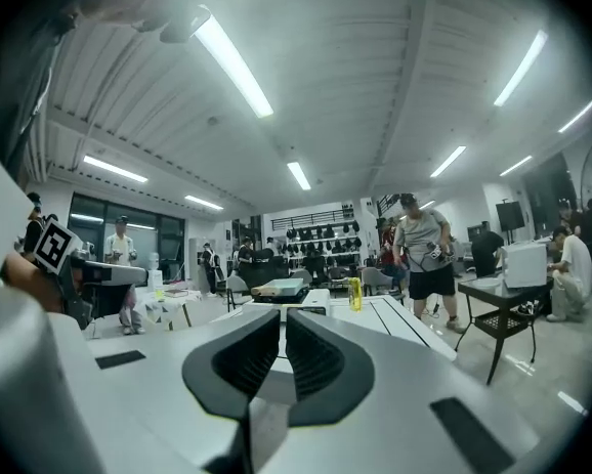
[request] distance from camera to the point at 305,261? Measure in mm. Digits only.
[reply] 3700
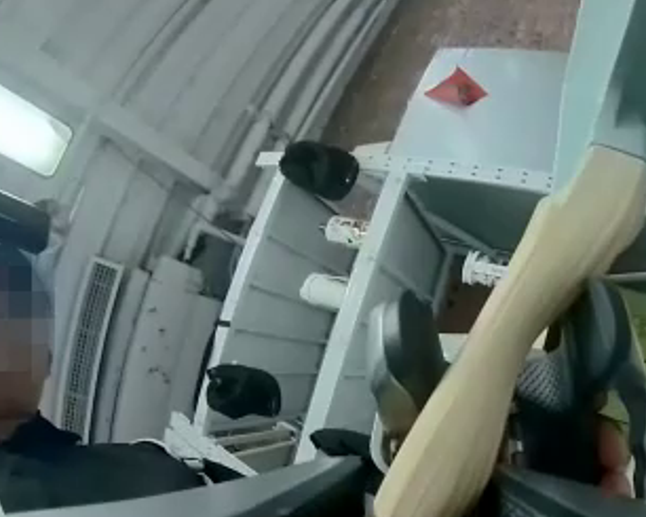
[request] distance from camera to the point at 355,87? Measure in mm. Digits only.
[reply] 2277
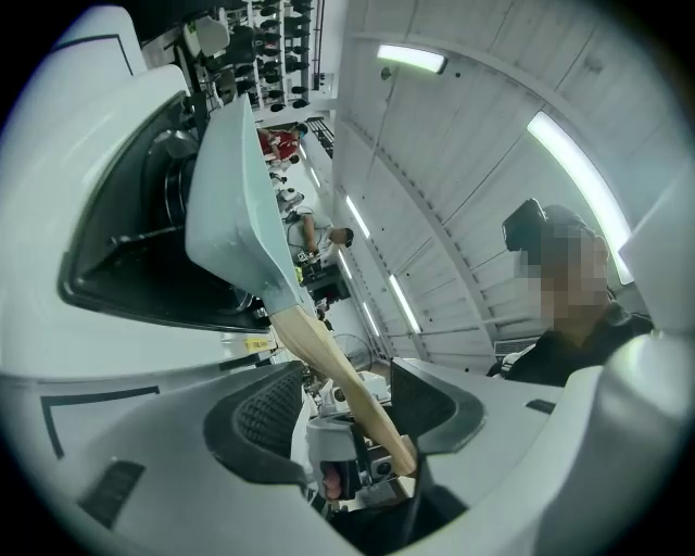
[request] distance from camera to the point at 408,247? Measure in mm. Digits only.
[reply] 2857
